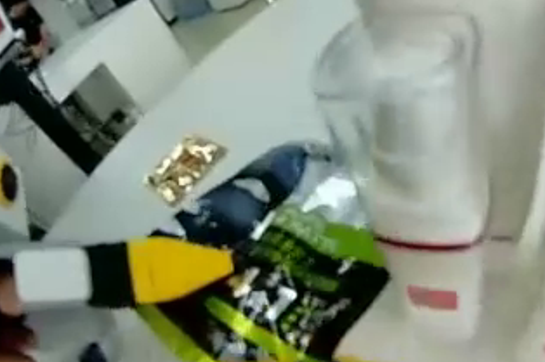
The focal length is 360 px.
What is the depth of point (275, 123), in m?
0.28
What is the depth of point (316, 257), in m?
0.17
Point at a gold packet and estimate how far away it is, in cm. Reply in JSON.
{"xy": [195, 155], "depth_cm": 29.2}
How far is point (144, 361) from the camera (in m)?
0.18
